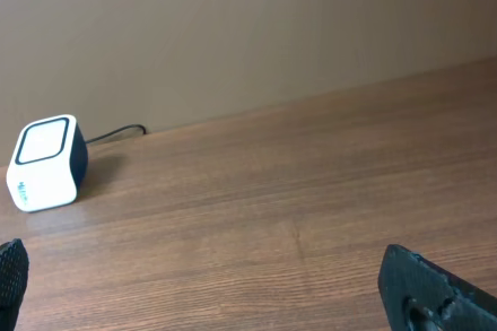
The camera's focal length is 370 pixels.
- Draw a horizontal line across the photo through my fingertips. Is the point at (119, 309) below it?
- Yes.
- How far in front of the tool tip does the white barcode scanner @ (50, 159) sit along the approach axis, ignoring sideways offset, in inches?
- About 13.8 inches.
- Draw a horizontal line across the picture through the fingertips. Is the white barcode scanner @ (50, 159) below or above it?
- In the picture, the white barcode scanner @ (50, 159) is above the fingertips.
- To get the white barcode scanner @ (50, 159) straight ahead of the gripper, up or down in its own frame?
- It's down in the gripper's frame.
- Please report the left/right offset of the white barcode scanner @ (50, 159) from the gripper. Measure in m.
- Maybe 0.206 meters left.
